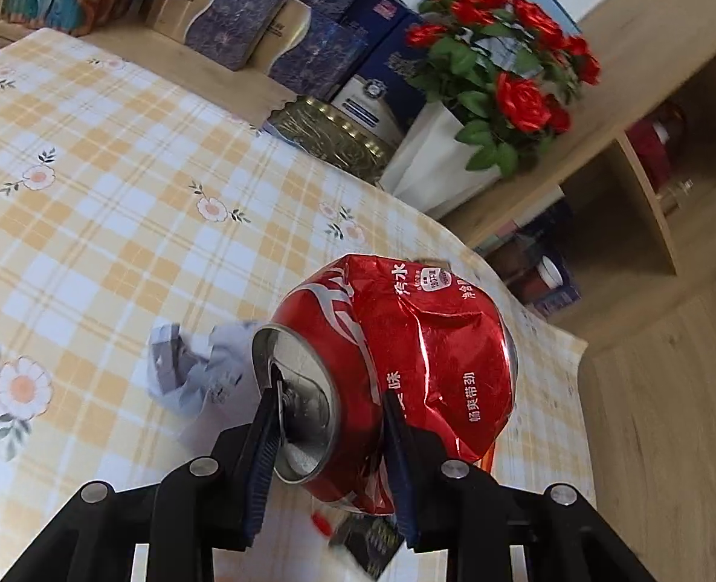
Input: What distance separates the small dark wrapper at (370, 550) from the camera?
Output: The depth is 8.9 in.
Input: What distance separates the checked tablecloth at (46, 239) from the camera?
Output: The depth is 7.8 in.
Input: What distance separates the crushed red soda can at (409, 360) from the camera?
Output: The depth is 5.3 in.
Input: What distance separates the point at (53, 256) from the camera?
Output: The depth is 7.8 in.
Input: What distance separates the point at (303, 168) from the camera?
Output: The depth is 17.8 in.
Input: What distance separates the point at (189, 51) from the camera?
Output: The depth is 19.7 in.
